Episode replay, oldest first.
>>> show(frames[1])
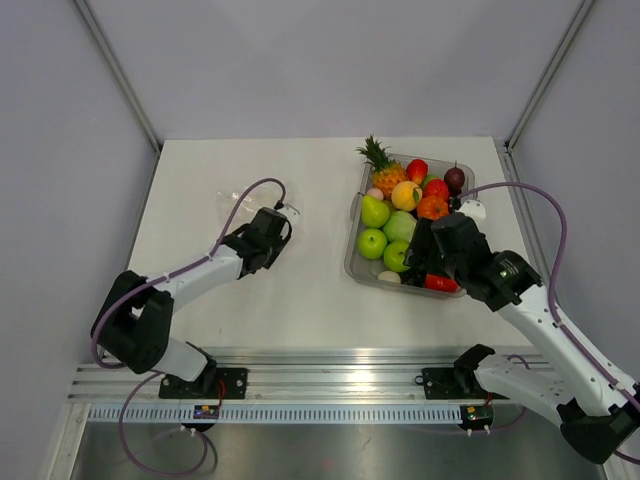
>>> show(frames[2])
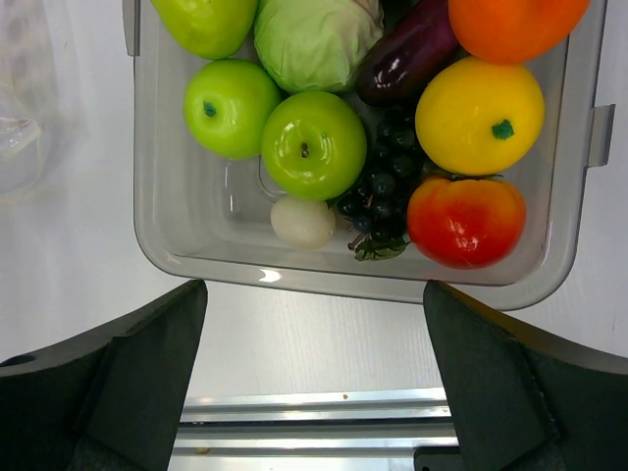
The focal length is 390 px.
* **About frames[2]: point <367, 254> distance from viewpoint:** 307 millimetres
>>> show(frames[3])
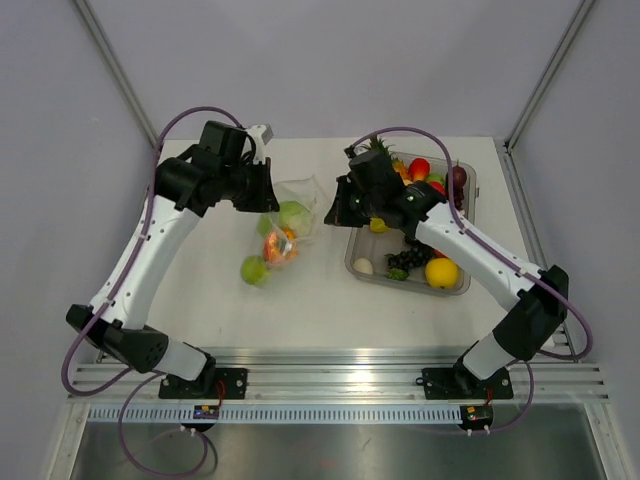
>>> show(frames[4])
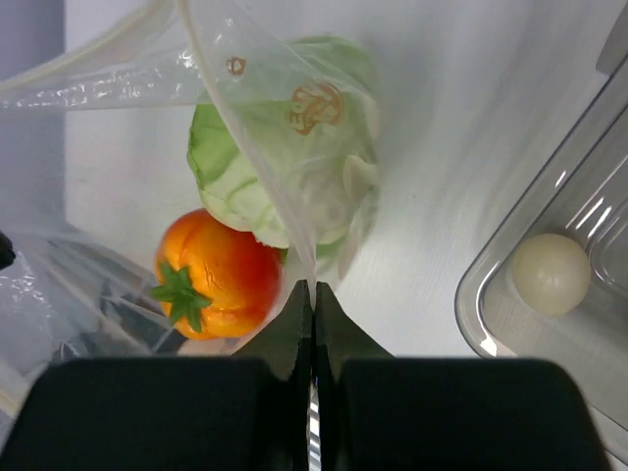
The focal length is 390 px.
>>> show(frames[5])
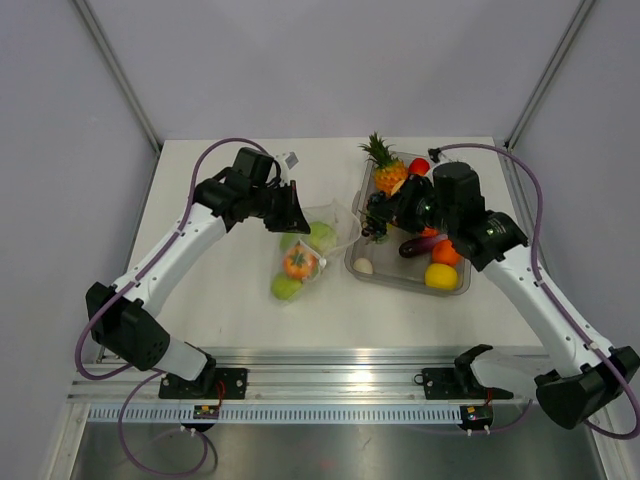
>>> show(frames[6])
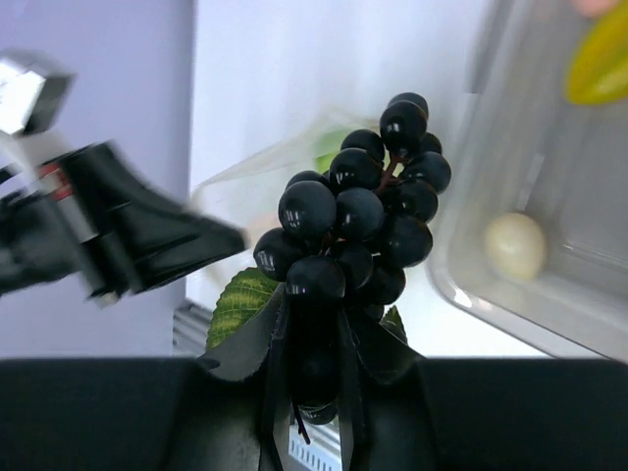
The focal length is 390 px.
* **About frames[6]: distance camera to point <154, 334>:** 838 millimetres
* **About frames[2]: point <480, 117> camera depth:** 231 millimetres
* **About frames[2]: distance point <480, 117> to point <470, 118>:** 6 millimetres
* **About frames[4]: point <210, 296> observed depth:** 207 millimetres
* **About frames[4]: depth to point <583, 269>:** 250 millimetres
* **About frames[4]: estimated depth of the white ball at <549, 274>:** 255 millimetres
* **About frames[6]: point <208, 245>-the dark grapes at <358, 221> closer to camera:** The dark grapes at <358, 221>
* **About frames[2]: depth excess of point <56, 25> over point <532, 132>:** 175 millimetres
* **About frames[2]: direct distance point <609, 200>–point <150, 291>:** 426 millimetres
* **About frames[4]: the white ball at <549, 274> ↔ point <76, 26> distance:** 622 millimetres
